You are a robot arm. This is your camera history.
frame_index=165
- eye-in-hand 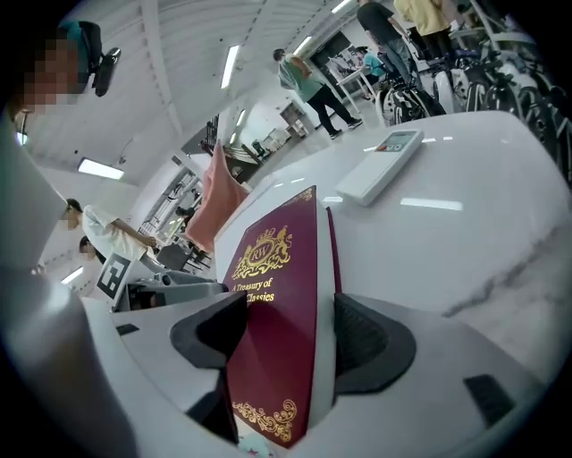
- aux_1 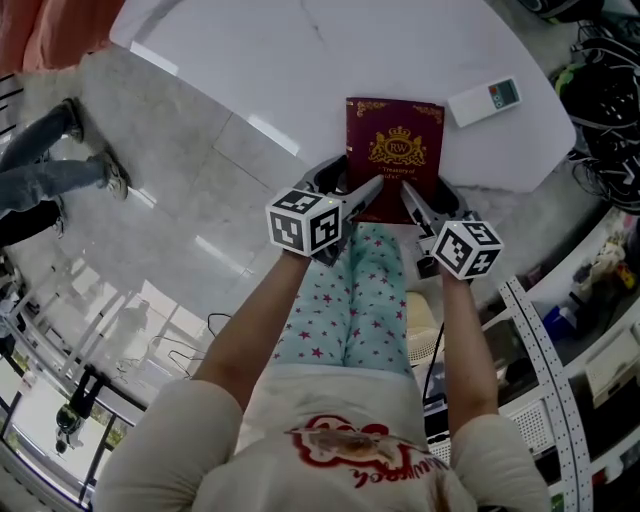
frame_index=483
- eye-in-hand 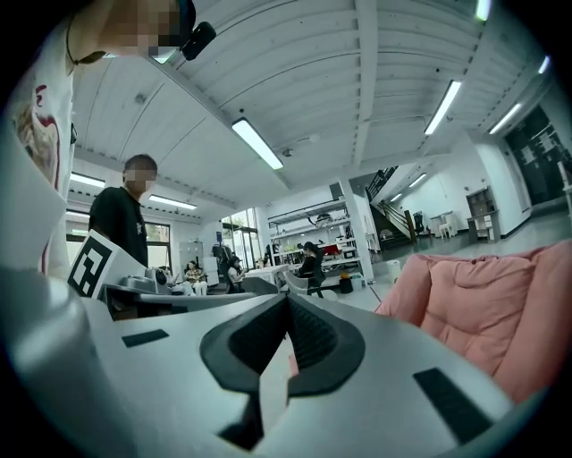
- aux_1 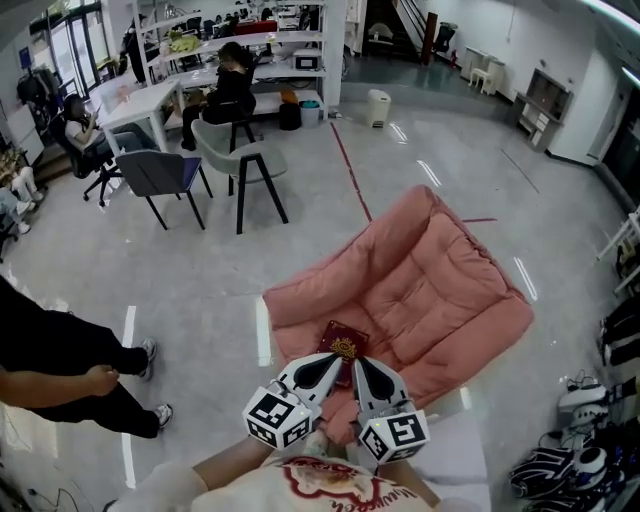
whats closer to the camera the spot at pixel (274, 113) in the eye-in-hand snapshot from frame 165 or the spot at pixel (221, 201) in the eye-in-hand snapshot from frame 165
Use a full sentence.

Of the spot at pixel (274, 113) in the eye-in-hand snapshot from frame 165 and the spot at pixel (221, 201) in the eye-in-hand snapshot from frame 165, the camera is closer to the spot at pixel (221, 201) in the eye-in-hand snapshot from frame 165.

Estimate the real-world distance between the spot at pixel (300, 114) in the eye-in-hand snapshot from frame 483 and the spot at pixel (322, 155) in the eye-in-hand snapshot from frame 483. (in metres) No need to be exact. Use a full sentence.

The estimated distance from the spot at pixel (322, 155) in the eye-in-hand snapshot from frame 483 to the spot at pixel (300, 114) in the eye-in-hand snapshot from frame 483 is 1.2 m.

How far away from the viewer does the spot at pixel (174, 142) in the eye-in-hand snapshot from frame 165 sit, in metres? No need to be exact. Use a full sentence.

The camera depth at the spot at pixel (174, 142) in the eye-in-hand snapshot from frame 165 is 2.8 m.

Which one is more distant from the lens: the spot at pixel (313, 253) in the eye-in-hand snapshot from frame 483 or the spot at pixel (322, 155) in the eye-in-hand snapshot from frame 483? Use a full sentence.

Of the spot at pixel (313, 253) in the eye-in-hand snapshot from frame 483 and the spot at pixel (322, 155) in the eye-in-hand snapshot from frame 483, the more distant from the viewpoint is the spot at pixel (322, 155) in the eye-in-hand snapshot from frame 483.

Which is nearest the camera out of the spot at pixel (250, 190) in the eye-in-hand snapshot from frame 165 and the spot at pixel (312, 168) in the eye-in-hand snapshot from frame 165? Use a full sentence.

Of the spot at pixel (250, 190) in the eye-in-hand snapshot from frame 165 and the spot at pixel (312, 168) in the eye-in-hand snapshot from frame 165, the lower depth value goes to the spot at pixel (312, 168) in the eye-in-hand snapshot from frame 165.

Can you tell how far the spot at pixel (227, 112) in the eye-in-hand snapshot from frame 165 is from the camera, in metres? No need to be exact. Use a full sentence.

The camera is separated from the spot at pixel (227, 112) in the eye-in-hand snapshot from frame 165 by 4.0 m.

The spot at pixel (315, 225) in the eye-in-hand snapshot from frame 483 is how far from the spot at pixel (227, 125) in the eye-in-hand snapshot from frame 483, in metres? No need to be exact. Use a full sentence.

The distance separating the spot at pixel (227, 125) in the eye-in-hand snapshot from frame 483 and the spot at pixel (315, 225) in the eye-in-hand snapshot from frame 483 is roughly 2.4 m.

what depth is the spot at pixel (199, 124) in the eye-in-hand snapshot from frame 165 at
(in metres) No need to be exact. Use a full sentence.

Seen from the camera, the spot at pixel (199, 124) in the eye-in-hand snapshot from frame 165 lies at a depth of 3.1 m.

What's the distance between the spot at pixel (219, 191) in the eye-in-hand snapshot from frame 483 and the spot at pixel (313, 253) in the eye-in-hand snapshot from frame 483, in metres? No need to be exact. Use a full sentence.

A straight line from the spot at pixel (219, 191) in the eye-in-hand snapshot from frame 483 to the spot at pixel (313, 253) in the eye-in-hand snapshot from frame 483 would be 2.9 m long.

